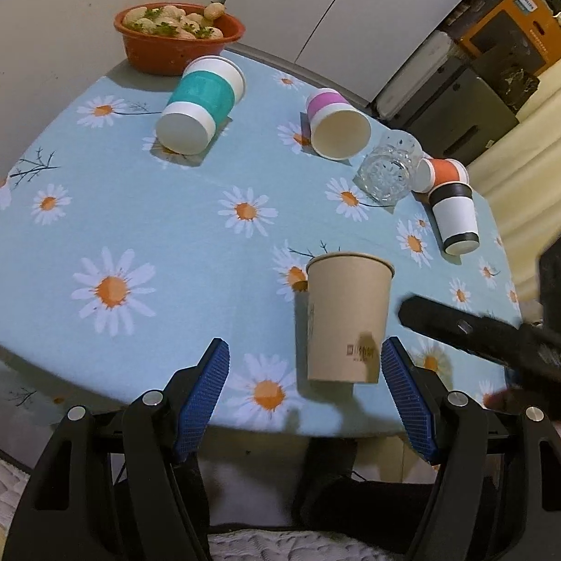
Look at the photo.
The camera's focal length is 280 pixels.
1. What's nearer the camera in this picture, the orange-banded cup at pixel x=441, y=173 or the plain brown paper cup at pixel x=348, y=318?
plain brown paper cup
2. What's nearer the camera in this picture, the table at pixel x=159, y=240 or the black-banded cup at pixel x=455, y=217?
table
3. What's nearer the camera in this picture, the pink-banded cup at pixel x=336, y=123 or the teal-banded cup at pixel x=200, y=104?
teal-banded cup
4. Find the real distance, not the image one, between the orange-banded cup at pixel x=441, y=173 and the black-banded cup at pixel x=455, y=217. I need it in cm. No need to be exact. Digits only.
7
